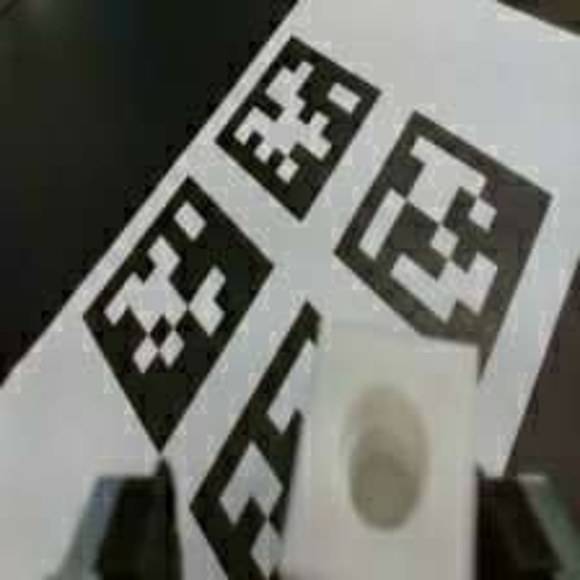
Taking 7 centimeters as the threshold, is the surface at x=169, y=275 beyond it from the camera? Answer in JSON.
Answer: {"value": true}
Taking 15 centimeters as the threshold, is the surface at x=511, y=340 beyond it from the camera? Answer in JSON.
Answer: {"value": false}
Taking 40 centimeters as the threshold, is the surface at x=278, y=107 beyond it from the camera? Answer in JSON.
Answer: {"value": false}
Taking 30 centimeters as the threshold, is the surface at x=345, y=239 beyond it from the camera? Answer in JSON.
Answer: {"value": false}
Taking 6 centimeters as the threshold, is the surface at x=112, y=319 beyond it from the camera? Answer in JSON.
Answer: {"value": true}
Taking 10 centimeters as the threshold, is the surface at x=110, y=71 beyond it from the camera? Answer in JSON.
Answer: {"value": true}
